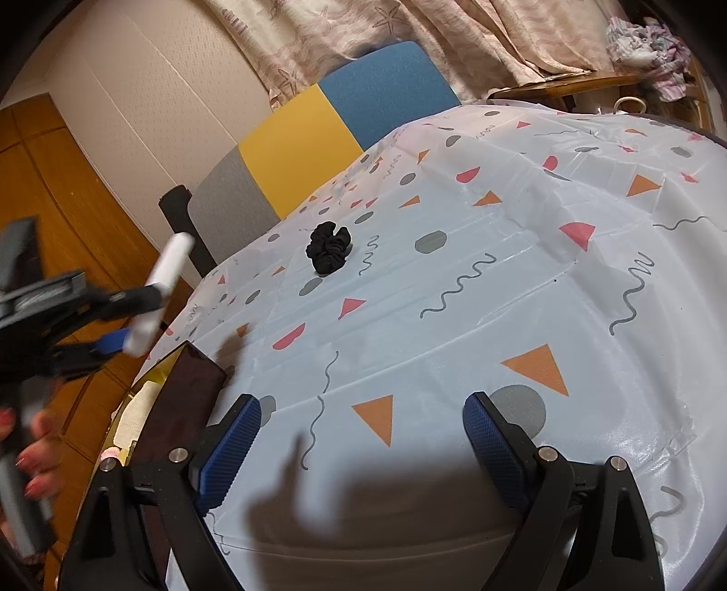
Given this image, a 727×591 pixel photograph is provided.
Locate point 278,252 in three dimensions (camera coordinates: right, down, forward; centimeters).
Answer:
(-17.4, -13.5, 55.9)

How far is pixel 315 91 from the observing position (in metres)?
0.710

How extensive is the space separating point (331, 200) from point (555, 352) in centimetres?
64.9

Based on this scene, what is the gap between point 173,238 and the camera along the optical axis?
190 mm

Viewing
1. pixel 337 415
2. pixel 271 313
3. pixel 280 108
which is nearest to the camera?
pixel 337 415

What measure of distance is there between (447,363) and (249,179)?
1012 millimetres

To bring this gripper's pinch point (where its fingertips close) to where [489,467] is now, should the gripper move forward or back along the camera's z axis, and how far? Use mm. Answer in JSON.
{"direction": "back", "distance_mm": 47}

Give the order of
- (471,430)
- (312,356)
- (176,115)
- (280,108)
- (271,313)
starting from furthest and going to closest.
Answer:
(176,115) > (280,108) > (271,313) > (312,356) > (471,430)

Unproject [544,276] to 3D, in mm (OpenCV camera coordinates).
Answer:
(108, -24, 139)

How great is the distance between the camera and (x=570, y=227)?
0.464ft

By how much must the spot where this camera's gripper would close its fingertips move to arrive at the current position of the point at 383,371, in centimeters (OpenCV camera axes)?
(1.2, -0.5, 3.2)

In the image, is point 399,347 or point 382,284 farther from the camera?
point 382,284

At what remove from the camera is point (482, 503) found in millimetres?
81

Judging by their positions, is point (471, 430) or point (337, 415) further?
point (337, 415)

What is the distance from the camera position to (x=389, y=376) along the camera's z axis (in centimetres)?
15.6

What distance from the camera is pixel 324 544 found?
0.096 metres

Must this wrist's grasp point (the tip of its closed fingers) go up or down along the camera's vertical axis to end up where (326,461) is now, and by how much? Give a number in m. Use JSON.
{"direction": "down", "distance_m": 0.040}

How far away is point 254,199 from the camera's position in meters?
0.908

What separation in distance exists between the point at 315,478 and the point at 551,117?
1.807ft

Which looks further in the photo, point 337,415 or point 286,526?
point 337,415

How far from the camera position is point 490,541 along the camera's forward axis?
67 millimetres

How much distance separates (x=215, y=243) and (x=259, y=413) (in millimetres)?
1128

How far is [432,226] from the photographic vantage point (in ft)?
0.829

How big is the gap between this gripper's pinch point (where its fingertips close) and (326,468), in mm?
47

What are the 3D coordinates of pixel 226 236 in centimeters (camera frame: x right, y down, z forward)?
(-54.3, -32.7, 99.9)

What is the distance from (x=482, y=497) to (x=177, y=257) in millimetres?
241

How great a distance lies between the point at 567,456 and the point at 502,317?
8.4cm
